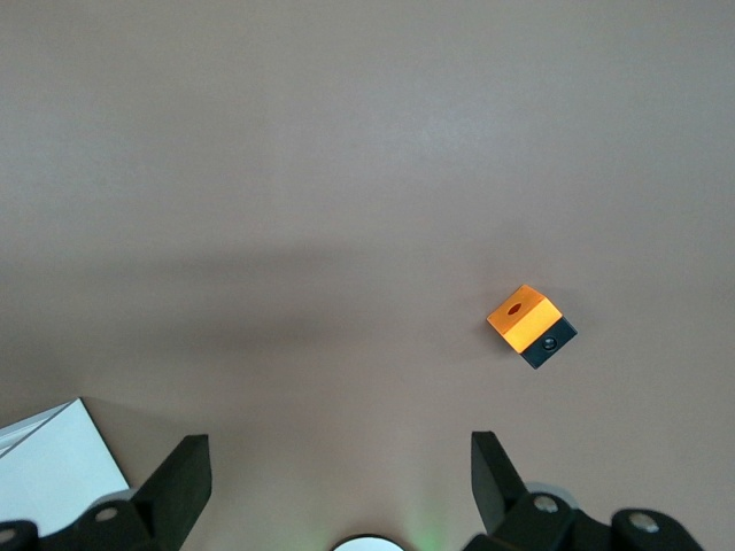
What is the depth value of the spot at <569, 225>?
23.2 inches, roughly.
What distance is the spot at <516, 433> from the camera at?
The depth is 26.0 inches.
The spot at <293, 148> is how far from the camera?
22.2 inches from the camera.
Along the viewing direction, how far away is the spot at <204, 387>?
The depth is 25.0 inches.
